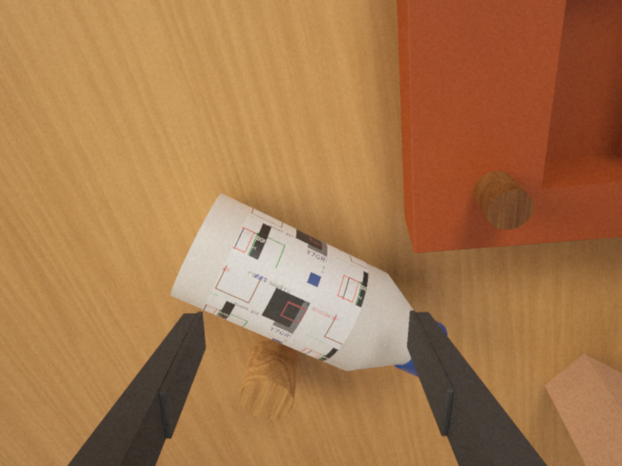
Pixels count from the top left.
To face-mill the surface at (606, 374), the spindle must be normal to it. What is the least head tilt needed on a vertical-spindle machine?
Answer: Roughly 90°
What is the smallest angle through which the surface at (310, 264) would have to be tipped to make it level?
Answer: Roughly 64°
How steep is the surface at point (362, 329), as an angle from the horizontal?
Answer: Roughly 26°
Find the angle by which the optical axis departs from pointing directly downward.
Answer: Roughly 29°
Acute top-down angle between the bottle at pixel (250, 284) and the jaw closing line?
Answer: Roughly 27°
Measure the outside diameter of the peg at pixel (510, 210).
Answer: Roughly 16 mm
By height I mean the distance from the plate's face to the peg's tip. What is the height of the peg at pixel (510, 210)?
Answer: Roughly 18 mm
